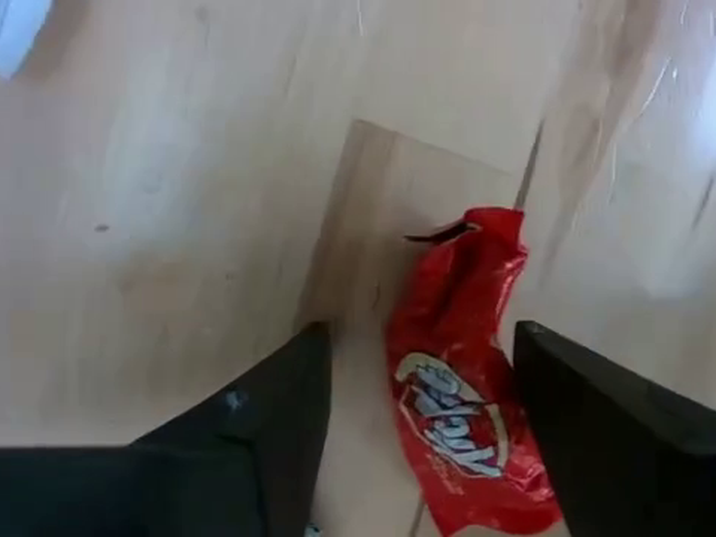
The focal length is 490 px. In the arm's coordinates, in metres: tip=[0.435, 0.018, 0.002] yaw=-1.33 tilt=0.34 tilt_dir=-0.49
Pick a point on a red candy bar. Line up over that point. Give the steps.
Red candy bar: pixel (460, 404)
Where the gripper would land: (435, 347)
Offset right in the image ≈ -0.001 m
Offset up in the image ≈ -0.007 m
Image right, in the arm's axes = (cos(yaw), sin(yaw)) = (cos(-1.33), sin(-1.33)) = (0.238, -0.971)
Image up, in the arm's axes = (-sin(yaw), cos(yaw)) = (0.971, 0.238)
Move = offset right × image right + offset up × image up = -0.001 × (0.238, -0.971) + (-0.007) × (0.971, 0.238) = (-0.007, -0.001) m
Target = tip + move = (0.435, 0.018) + (-0.007, -0.001) = (0.428, 0.017) m
Length of the move = √((-0.007)² + (-0.001)²) = 0.007 m
Already lined up (within 0.02 m)? 0.007 < 0.02, so yes
